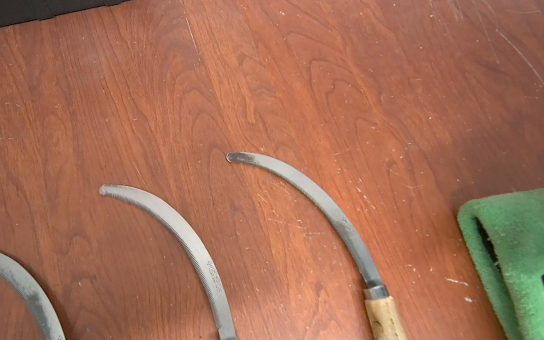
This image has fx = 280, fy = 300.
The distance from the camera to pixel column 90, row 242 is 8.1 inches.
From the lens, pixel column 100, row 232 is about 8.3 inches away.
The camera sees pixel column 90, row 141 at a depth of 9.4 inches.
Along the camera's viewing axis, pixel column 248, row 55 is 12.2 inches out.
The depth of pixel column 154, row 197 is 9.0 inches.
